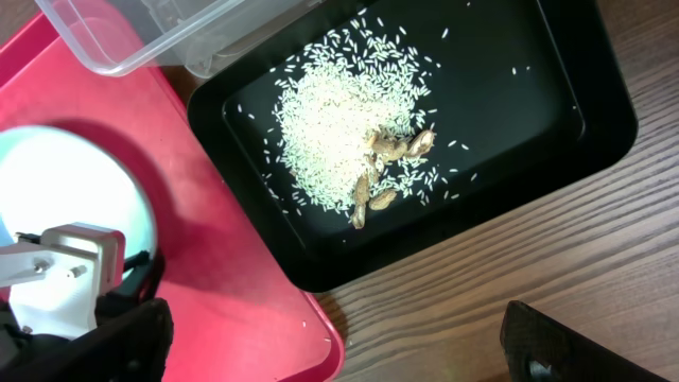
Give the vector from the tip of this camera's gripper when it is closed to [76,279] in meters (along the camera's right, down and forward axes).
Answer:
(-0.161, 0.021, 0.117)

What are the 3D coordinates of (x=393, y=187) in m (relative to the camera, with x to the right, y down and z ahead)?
(0.048, -0.003, 0.290)

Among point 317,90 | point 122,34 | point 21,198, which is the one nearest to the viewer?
point 122,34

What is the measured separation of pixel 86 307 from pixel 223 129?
0.516 ft

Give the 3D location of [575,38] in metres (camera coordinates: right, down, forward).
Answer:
(0.160, -0.101, 0.227)

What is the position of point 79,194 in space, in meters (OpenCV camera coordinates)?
(-0.238, 0.004, 0.315)

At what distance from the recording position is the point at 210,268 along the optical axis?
13.28 inches

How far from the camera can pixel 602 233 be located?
28.3 cm

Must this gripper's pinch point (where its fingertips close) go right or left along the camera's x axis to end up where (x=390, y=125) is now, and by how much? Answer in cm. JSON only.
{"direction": "right", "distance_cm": 4.4}

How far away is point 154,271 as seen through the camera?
0.988 ft

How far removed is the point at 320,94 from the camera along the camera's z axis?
0.897ft

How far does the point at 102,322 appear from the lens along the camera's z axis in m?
0.24

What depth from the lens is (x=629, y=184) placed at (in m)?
0.27

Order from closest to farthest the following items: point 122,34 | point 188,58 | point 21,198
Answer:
point 122,34 < point 188,58 < point 21,198

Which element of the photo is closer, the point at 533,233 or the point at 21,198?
the point at 533,233

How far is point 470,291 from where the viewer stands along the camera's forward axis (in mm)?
313

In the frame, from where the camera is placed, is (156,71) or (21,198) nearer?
(156,71)

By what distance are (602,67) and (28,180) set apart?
47.2 centimetres

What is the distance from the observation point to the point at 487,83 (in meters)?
0.26

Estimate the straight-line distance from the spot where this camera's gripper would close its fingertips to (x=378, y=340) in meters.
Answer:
0.27

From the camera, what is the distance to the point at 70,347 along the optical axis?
2.58 inches

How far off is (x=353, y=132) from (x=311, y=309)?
0.587ft

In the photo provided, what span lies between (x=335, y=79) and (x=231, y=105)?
0.09 m

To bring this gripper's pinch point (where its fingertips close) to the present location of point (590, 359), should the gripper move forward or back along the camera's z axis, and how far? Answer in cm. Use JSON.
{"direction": "back", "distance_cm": 3.1}

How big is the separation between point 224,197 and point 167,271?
0.347 feet

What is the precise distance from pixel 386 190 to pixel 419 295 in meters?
0.11

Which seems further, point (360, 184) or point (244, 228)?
point (244, 228)
